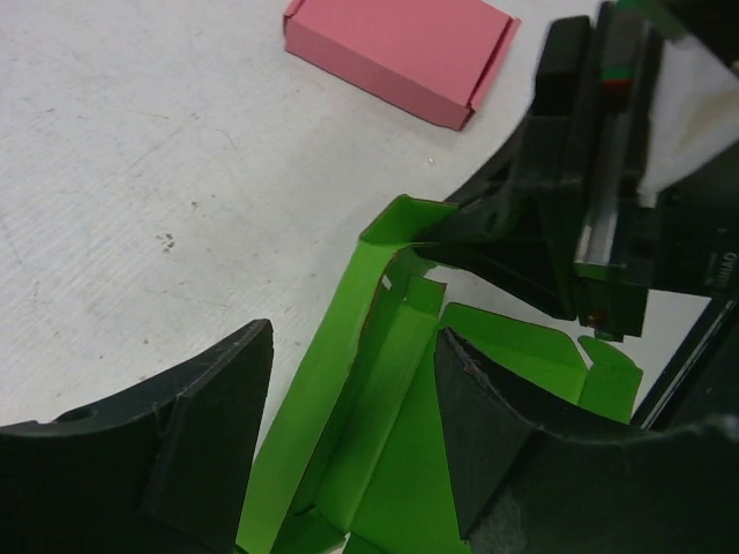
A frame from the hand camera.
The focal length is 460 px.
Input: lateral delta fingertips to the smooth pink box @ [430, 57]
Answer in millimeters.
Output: 40 millimeters to the right.
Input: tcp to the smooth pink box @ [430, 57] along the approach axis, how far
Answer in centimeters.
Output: I'd say 20 centimeters.
